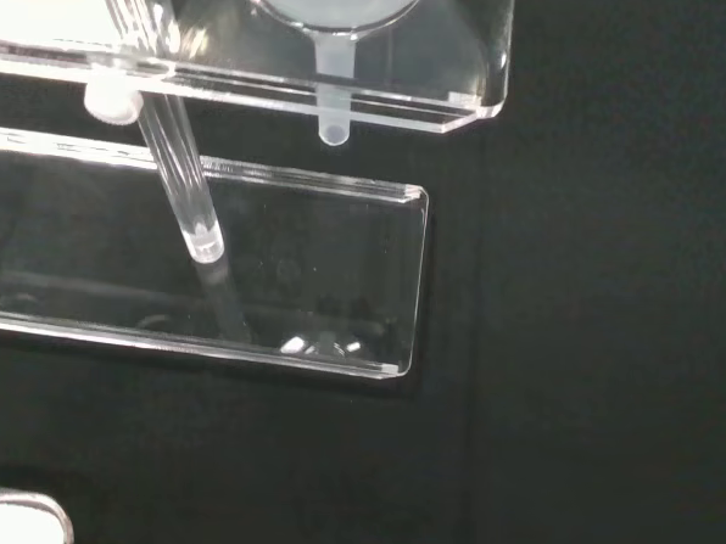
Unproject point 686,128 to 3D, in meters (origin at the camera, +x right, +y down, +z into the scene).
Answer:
(0.169, -0.075, 0.393)

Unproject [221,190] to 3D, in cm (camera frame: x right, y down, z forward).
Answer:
(-6.9, -4.0, 36.0)

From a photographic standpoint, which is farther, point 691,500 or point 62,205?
point 62,205

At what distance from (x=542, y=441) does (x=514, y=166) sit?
13.8cm

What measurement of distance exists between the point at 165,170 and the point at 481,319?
6.20 inches

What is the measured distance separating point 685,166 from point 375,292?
0.576 ft

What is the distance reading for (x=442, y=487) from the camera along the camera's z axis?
0.311 meters

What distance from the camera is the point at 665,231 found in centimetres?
36.7

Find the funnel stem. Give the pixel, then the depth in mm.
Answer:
(334, 95), 163 mm

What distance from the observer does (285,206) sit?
1.176 feet

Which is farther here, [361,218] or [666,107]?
[666,107]

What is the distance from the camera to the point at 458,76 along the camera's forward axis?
0.538 feet

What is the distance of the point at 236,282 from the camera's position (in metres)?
0.341

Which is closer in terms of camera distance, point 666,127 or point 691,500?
point 691,500

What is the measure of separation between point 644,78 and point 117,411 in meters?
0.316

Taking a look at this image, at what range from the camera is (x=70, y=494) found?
0.987 ft

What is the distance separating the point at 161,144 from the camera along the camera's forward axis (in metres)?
0.251

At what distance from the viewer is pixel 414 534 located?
0.303 meters
